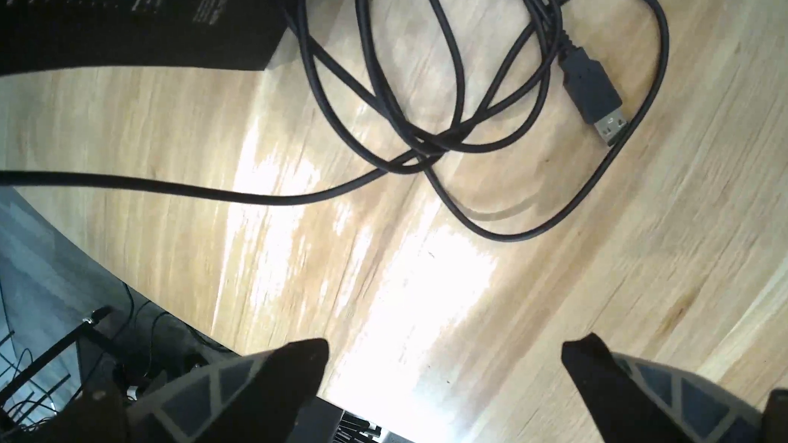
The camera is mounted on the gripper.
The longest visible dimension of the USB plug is 4.1 cm.
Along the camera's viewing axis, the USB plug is 13.5 cm out.
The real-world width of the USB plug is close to 1.6 cm.
